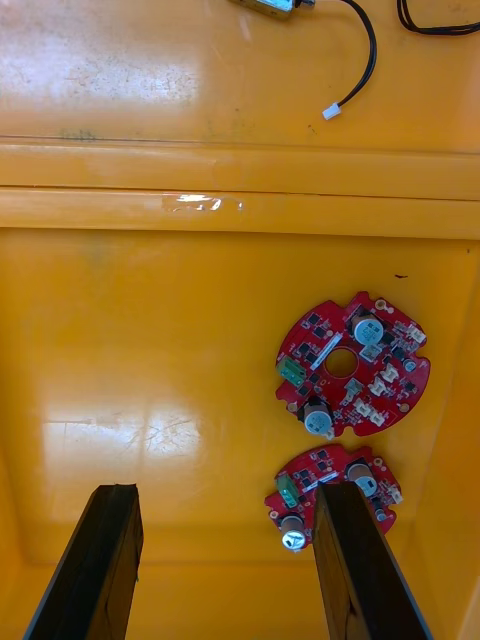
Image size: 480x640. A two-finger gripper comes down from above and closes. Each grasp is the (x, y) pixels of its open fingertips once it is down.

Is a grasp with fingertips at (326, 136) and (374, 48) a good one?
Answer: No

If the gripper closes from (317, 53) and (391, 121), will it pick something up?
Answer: Yes

